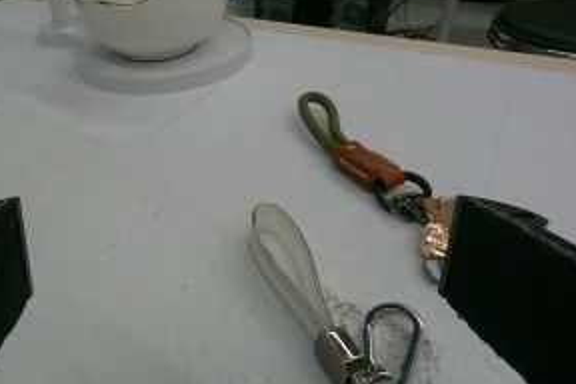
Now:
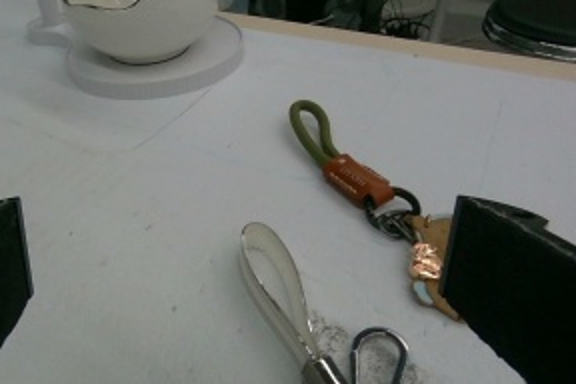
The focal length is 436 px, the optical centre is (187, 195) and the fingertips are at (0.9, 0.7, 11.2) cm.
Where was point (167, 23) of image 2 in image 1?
[176, 19]
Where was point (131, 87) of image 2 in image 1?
[140, 82]
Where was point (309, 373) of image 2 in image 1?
[322, 344]
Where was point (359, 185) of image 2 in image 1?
[368, 169]
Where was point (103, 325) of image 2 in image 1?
[113, 302]
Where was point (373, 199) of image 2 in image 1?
[383, 183]
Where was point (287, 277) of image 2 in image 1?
[298, 257]
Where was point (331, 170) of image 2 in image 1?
[341, 156]
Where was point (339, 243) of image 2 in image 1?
[349, 225]
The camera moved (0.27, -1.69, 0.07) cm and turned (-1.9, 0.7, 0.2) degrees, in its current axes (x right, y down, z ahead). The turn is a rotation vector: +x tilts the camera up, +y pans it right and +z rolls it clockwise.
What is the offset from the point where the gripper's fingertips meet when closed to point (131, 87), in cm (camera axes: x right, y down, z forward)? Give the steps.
In image 1: (140, 82)
Lens distortion: small
With the camera's turn undone = (140, 82) rotated by (1.9, -0.7, -0.2) degrees = (134, 66)
Parallax in y = 66 - 87 = -21 px
Pixels from centre = 66 - 195 = -129 px
Depth = (focal length × move down - pixels from centre × move ahead) / parallax = (436 × (-1.69) - (-129) × 0.07) / (-21) = (-736.84 - (-9.03)) / (-21) = -727.81 / (-21) = 34.7 cm
Right of the camera = (x - centre x) × depth / focal length = (131 - 187) × 34.7 / 436 = -4.5 cm
Down from the camera = (y - centre y) × depth / focal length = (87 - 195) × 34.7 / 436 = -8.6 cm
From the fingertips = (right, down, depth) - fingertips = (-4.5, -8.6, 34.7) - (0.9, 0.7, 11.2) = (-5.4, -9.3, 23.5) cm
Between the fingers? no
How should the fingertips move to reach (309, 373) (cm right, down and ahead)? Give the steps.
In image 1: (322, 344)
Lens distortion: small
With the camera's turn undone = (322, 344) rotated by (1.9, -0.7, -0.2) degrees = (315, 327)
Parallax in y = 327 - 373 = -46 px
Pixels from centre = 327 - 195 = 132 px
Depth = (focal length × move down - pixels from centre × move ahead) / parallax = (436 × (-1.69) - 132 × 0.07) / (-46) = (-736.84 - 9.24) / (-46) = -746.08 / (-46) = 16.2 cm
Right of the camera = (x - centre x) × depth / focal length = (309 - 187) × 16.2 / 436 = 4.5 cm
Down from the camera = (y - centre y) × depth / focal length = (373 - 195) × 16.2 / 436 = 6.6 cm
From the fingertips = (right, down, depth) - fingertips = (4.5, 6.6, 16.2) - (0.9, 0.7, 11.2) = (3.6, 5.9, 5.0) cm
Between the fingers? no
